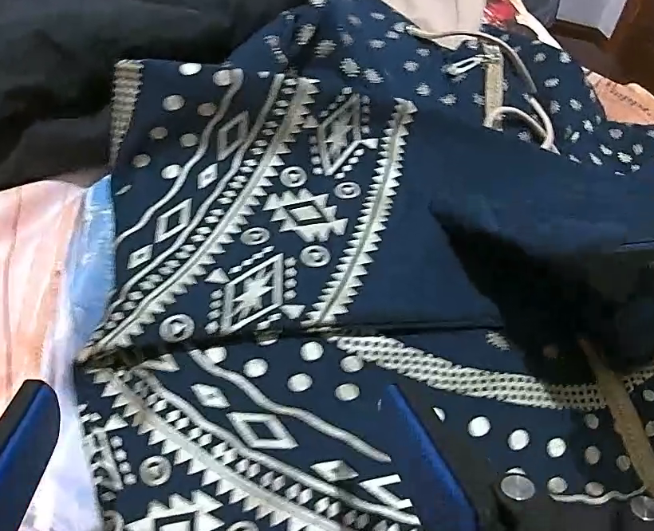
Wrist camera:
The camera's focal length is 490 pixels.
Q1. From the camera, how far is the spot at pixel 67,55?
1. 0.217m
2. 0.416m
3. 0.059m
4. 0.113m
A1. 1

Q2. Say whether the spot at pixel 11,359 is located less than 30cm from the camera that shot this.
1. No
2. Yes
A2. 2

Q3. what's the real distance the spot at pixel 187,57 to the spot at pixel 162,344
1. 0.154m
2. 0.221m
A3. 1

